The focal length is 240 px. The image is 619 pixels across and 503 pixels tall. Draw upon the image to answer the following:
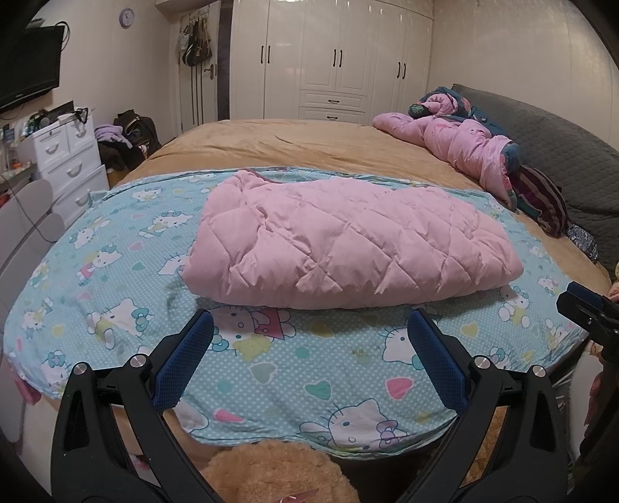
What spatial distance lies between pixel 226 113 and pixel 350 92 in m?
1.46

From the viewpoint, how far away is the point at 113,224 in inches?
16.68

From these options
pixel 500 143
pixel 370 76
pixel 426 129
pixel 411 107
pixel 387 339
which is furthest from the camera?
pixel 370 76

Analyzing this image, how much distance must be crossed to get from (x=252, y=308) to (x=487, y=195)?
0.98m

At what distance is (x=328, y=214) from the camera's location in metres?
0.33

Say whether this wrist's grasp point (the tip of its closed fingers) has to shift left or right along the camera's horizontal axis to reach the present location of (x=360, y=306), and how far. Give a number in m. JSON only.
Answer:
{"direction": "right", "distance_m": 0.067}

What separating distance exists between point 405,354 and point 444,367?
0.739 feet

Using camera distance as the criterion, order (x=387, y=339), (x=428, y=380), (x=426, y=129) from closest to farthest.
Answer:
(x=428, y=380)
(x=387, y=339)
(x=426, y=129)

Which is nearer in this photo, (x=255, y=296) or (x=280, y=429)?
(x=280, y=429)

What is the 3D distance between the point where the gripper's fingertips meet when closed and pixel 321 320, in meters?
0.18

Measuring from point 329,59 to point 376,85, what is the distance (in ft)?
2.08

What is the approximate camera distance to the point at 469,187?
83.5 centimetres

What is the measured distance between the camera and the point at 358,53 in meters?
2.00

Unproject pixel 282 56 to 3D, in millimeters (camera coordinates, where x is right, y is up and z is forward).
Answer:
(-289, 2070, 1976)

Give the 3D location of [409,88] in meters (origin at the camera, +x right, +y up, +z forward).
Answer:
(1.246, 1.969, 2.292)

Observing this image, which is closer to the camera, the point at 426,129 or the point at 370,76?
the point at 426,129

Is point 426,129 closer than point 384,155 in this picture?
No

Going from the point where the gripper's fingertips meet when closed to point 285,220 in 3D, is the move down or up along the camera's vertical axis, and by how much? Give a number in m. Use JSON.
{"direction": "up", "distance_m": 0.071}

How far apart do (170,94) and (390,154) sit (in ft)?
10.32

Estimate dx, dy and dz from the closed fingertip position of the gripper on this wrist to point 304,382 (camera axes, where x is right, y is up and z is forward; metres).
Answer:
(-0.005, -0.118, 0.106)

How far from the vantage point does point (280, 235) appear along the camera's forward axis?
0.30 metres

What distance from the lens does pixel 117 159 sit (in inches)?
45.23

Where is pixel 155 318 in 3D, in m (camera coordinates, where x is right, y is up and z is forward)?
(-0.208, -0.097, 0.264)

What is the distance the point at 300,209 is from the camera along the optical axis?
331 mm

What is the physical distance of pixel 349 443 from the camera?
0.19m

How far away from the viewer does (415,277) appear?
0.29 m

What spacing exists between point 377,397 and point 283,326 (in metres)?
0.15
